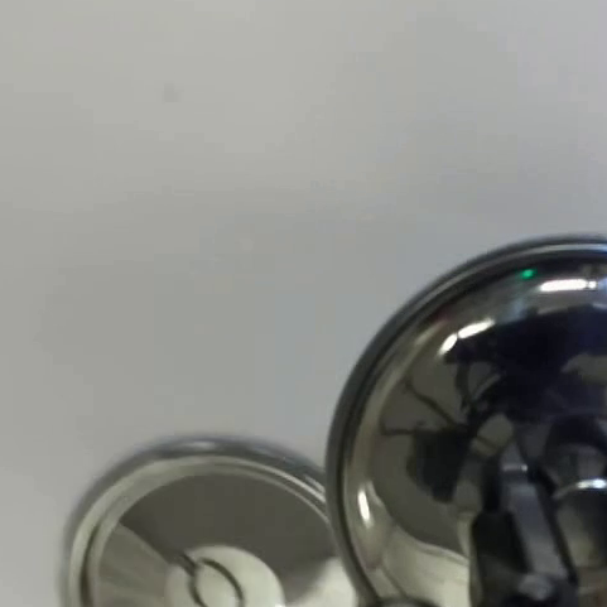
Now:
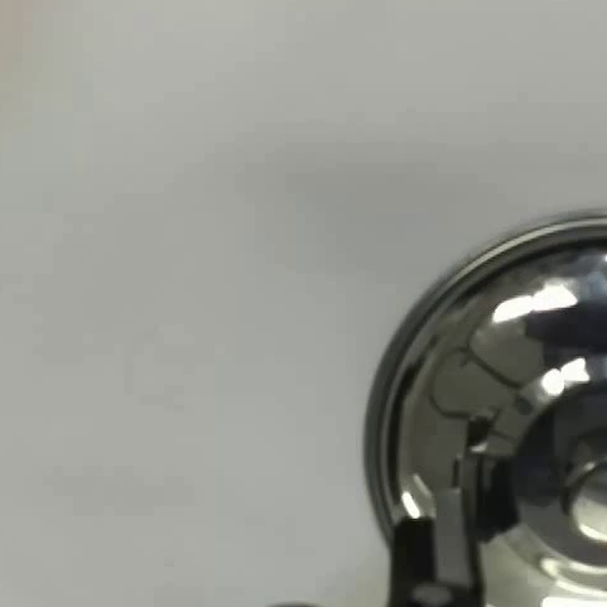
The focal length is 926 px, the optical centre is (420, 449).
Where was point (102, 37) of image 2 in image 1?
out of view
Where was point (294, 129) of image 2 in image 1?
out of view
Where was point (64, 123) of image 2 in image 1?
out of view
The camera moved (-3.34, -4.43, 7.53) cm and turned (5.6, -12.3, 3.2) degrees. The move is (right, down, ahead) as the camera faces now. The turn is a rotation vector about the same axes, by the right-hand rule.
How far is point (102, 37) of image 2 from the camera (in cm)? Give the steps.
Match in image 1: out of view, so can't triangulate
Depth by eye ≈ 17.9 cm
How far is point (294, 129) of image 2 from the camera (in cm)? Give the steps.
Match in image 1: out of view, so can't triangulate
Depth by eye ≈ 17.8 cm
